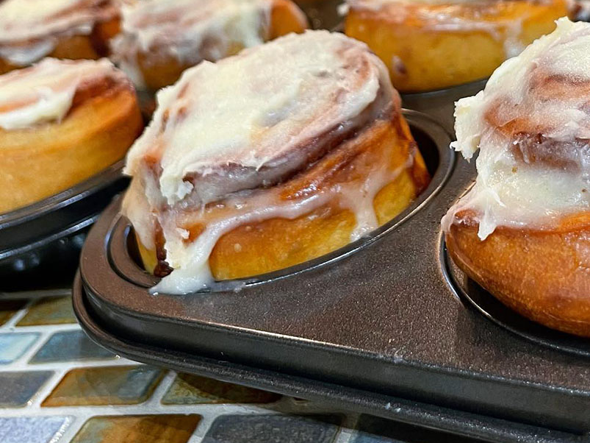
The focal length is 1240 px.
In reality, the cinnamon roll at pixel (268, 160) is 69 millimeters wide.
Going straight from the cinnamon roll at pixel (268, 160) to the mosaic tile at pixel (272, 431) covers 61 millimeters.
